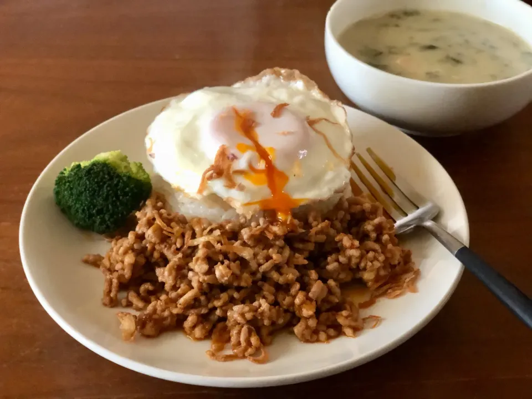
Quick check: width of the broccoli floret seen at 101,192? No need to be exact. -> 5 cm
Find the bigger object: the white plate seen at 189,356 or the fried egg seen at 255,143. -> The white plate
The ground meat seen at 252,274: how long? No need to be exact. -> 16 cm
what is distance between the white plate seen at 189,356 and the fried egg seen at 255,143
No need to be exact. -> 12 cm
